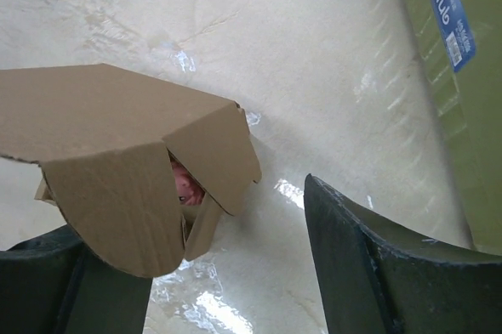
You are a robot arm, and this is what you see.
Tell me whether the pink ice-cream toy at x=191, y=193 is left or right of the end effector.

Left.

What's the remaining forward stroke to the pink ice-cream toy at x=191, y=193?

Approximately 2.6 cm.

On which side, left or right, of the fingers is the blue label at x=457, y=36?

Right.

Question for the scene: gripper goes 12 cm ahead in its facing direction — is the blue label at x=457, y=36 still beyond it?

Nope.

